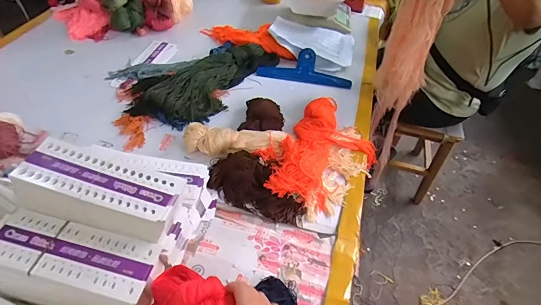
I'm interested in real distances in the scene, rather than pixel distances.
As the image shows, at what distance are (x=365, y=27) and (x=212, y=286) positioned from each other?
1.30 metres

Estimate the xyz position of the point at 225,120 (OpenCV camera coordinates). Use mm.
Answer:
(-120, -87, 890)

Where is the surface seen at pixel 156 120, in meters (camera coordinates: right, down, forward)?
(-0.306, -0.085, 0.883)

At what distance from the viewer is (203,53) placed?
1.11 meters

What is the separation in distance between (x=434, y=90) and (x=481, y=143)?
146.8 cm

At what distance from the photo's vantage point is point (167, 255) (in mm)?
521

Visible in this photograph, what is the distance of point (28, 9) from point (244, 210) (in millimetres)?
2484

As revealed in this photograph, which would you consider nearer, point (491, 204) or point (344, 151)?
point (344, 151)

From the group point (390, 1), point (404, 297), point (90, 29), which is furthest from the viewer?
point (390, 1)

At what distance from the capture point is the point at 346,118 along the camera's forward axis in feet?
3.44

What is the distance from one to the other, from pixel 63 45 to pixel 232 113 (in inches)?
26.42

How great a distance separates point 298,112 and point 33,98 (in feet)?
2.46

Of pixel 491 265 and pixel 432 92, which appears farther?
pixel 491 265

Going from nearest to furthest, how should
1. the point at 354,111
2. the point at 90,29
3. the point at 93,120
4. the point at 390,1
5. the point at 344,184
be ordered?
1. the point at 344,184
2. the point at 93,120
3. the point at 354,111
4. the point at 90,29
5. the point at 390,1

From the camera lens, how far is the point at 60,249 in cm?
48.6

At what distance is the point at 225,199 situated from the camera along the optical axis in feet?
2.41

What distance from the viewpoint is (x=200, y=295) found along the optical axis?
41.6cm

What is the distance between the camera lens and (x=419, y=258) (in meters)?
1.48

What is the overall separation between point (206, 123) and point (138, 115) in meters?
0.18

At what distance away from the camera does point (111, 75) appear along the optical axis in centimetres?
100.4

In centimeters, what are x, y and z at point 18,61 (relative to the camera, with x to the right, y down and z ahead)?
(-78.7, -28.3, 103.0)

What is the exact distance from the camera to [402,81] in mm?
950
